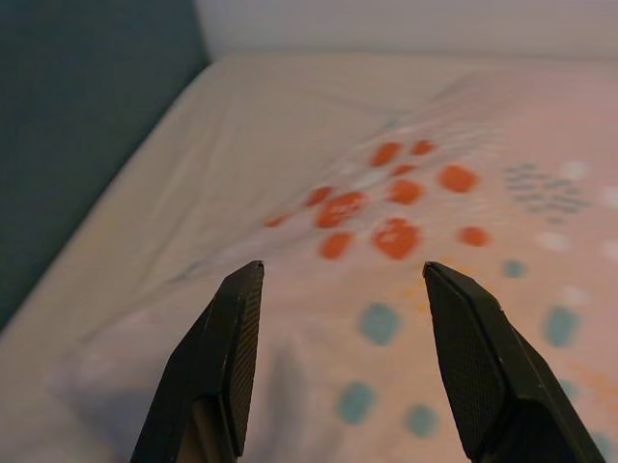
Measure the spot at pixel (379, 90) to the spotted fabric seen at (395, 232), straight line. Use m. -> roughly 0.522 metres
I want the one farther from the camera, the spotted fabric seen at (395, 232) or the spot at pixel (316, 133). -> the spot at pixel (316, 133)
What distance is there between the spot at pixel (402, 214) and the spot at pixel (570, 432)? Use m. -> roughly 0.233 metres
